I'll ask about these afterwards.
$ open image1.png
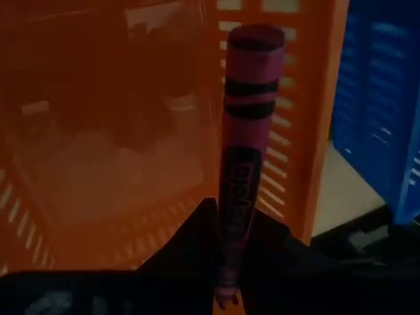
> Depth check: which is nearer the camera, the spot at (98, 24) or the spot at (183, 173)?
the spot at (98, 24)
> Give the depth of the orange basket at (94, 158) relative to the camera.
4.9 in
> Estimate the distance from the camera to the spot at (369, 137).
5.3 in
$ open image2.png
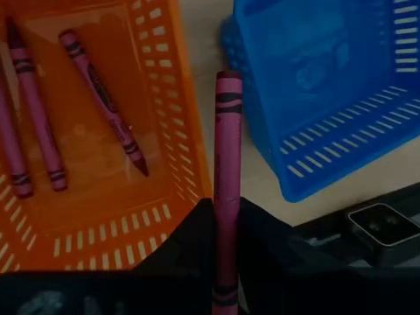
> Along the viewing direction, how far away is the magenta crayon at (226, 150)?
3.4 in
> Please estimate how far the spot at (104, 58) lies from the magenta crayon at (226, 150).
4.3 in
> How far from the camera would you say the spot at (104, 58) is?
6.2 in
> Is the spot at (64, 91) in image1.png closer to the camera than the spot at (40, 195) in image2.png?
yep
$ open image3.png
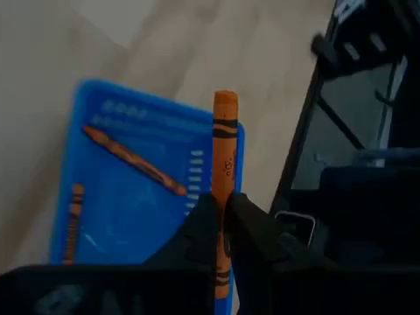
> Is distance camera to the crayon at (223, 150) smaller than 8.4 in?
yep
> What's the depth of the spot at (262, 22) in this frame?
11.8 in
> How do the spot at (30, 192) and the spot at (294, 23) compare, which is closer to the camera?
the spot at (30, 192)
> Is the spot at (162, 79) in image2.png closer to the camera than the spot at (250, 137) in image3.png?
yep
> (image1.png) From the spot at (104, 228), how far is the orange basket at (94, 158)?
1.6 in
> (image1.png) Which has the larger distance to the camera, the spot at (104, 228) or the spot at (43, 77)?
the spot at (104, 228)
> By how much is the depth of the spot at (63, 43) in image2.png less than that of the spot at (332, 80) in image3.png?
9.2 in
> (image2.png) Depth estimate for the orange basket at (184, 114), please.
5.2 in
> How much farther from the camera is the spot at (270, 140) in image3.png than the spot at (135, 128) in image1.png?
6.9 in
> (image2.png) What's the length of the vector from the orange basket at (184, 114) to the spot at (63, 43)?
3.0 in
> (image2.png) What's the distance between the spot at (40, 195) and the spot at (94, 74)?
3.2 in
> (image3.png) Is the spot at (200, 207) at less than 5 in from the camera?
yep
